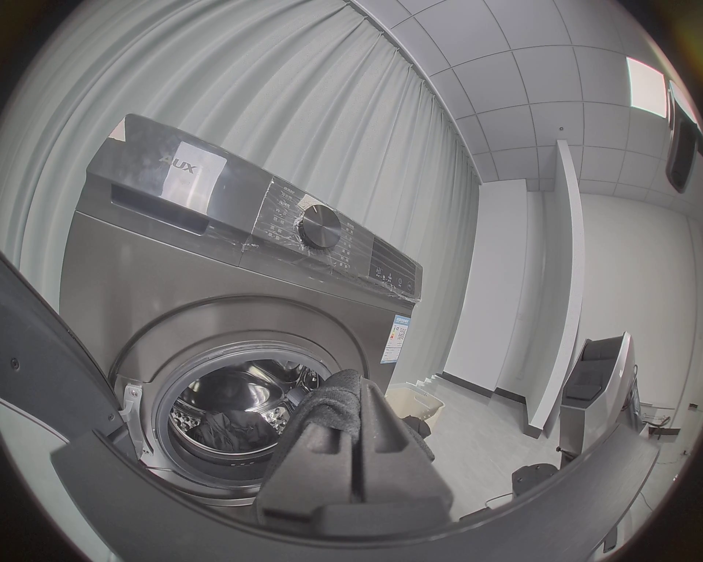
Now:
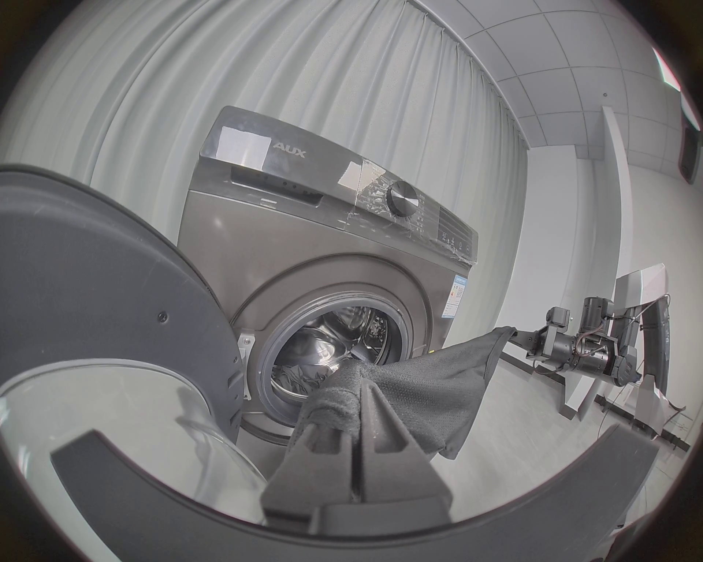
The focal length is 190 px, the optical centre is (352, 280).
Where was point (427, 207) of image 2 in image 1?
[356, 238]
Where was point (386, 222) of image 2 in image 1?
[297, 255]
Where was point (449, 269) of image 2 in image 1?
[387, 309]
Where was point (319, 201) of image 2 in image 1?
[206, 228]
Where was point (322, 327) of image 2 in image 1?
[252, 369]
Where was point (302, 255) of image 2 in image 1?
[185, 295]
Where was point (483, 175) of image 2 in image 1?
[435, 208]
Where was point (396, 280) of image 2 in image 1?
[316, 325]
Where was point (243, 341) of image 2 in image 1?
[129, 393]
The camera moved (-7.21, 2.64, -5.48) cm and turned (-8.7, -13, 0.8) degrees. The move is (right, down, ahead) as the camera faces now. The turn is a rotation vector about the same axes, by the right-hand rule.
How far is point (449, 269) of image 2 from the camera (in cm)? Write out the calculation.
In image 1: (387, 309)
Lens distortion: too large to triangulate
Depth ≈ 40.9 cm
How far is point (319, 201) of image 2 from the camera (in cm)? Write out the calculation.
In image 1: (206, 228)
Lens distortion: too large to triangulate
Depth ≈ 24.6 cm
